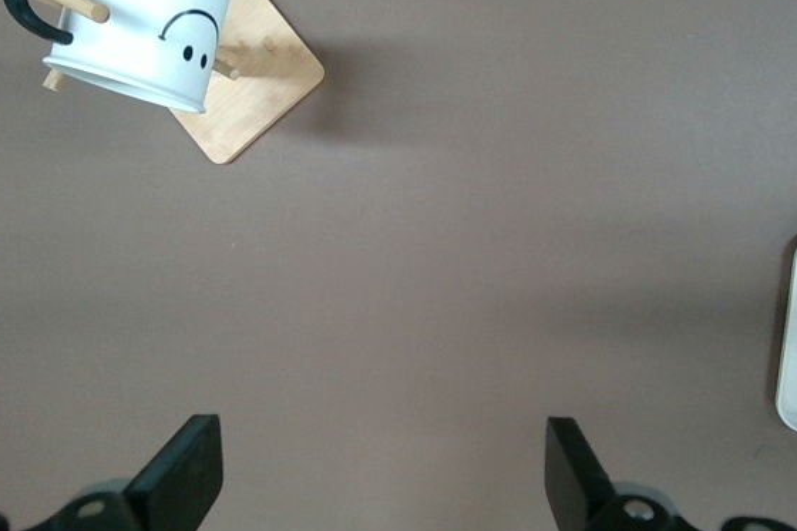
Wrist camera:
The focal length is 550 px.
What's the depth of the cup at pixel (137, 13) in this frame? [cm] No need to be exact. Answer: 31
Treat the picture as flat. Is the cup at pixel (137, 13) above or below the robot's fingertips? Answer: above
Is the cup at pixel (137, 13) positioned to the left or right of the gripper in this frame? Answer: left
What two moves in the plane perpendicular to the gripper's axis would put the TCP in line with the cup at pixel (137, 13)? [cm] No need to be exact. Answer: left 15, up 18
